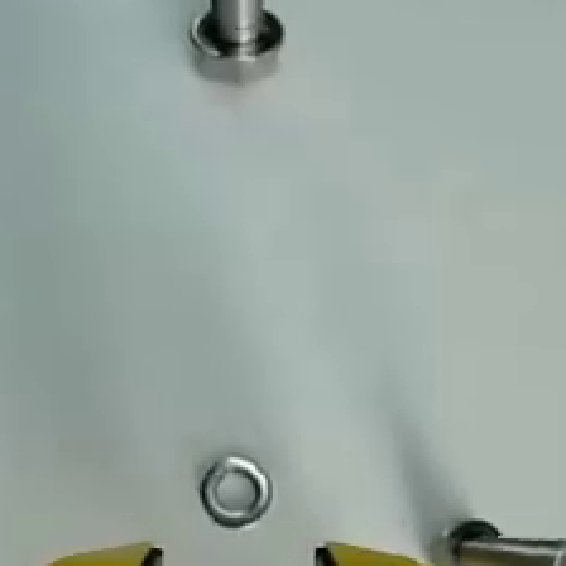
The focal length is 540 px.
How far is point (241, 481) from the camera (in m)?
0.144
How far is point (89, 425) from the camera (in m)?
0.152
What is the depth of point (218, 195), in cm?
17.9
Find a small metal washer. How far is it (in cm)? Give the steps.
Position in the image: (233, 466)
Endpoints: (210, 466), (260, 516)
Size in pixels = √((260 - 210)² + (516 - 466)²) = 71 px
Real size ≈ 2.0 cm
Distance = focal length × real size / size in pixels = 540 × 2.0 / 71 = 15.2 cm
